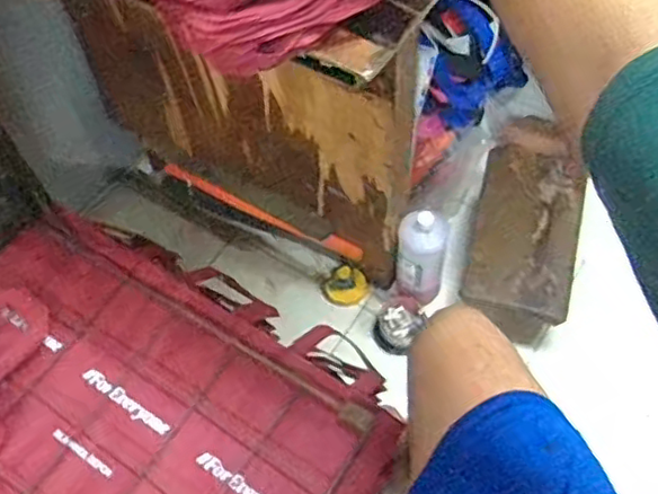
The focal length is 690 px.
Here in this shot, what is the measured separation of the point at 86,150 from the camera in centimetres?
144.5

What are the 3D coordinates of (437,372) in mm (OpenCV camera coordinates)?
(109, 126, 699)

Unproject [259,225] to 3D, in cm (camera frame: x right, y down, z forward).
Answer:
(-13.7, -4.4, 137.6)

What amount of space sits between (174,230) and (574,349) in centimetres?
85.2

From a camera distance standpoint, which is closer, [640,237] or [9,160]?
[640,237]

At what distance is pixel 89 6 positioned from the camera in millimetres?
1094

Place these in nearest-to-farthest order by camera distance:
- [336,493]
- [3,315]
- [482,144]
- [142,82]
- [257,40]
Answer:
1. [257,40]
2. [336,493]
3. [3,315]
4. [142,82]
5. [482,144]

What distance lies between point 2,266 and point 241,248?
0.468 metres

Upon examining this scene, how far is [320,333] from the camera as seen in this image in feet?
3.510

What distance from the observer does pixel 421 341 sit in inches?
28.40

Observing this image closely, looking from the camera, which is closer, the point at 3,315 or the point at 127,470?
the point at 127,470

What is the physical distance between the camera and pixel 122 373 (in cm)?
95.3

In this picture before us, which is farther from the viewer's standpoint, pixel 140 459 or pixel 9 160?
pixel 9 160

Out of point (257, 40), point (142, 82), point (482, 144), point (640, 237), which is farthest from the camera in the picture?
point (482, 144)

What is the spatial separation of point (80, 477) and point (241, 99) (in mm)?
571

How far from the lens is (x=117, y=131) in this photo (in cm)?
140.0

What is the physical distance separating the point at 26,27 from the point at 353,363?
0.796 meters

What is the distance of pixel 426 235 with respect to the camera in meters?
1.129

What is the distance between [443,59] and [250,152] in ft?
1.146

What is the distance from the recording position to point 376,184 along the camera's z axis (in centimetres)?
102.1

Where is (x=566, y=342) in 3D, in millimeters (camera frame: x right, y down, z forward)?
(398, 160, 1166)

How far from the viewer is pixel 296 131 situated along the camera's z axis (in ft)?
3.378

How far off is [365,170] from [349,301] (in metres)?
0.353
